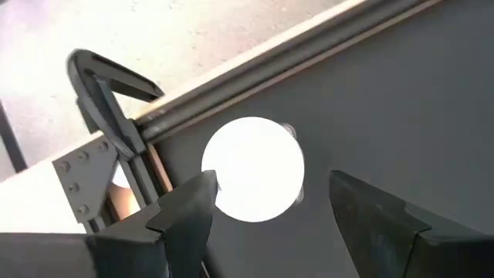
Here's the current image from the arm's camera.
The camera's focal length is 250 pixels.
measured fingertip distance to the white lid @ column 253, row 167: 1 centimeter
